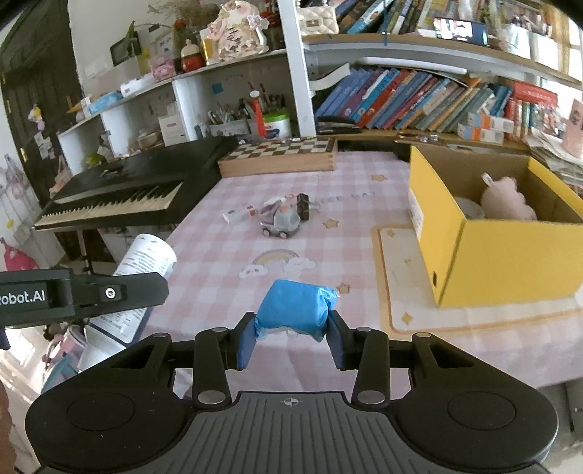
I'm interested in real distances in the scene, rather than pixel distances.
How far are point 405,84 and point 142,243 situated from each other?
0.799 m

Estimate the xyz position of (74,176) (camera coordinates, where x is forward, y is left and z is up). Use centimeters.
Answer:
(100.0, 109.0, 38.3)

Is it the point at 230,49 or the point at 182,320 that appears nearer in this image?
the point at 182,320

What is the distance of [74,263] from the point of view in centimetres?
188.9

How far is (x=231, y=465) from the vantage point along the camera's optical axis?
1.45 inches

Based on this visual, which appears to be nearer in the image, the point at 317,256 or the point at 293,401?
the point at 293,401

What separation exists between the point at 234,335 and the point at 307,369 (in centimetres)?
20.4

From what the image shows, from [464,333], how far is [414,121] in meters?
0.688

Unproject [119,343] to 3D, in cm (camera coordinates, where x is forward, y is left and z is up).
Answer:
(11.9, 9.3, -4.9)

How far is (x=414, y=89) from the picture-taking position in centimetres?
63.2

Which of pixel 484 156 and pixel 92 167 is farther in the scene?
pixel 92 167

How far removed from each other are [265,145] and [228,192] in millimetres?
201

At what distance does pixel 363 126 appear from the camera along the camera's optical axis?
740 millimetres

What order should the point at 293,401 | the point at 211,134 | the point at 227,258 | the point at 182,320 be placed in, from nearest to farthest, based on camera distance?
the point at 293,401 < the point at 182,320 < the point at 227,258 < the point at 211,134

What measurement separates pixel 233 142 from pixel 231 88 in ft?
1.132

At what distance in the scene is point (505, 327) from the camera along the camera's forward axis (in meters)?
0.233

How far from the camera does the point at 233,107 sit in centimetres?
93.3

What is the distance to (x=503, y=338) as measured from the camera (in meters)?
0.225

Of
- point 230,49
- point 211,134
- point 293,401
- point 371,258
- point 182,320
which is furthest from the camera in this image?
point 211,134

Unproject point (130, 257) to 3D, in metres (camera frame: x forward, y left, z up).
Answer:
(0.143, 0.097, -0.003)

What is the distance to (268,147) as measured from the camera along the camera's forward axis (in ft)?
2.244

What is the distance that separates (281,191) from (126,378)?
0.529 m

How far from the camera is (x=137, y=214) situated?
59.8cm
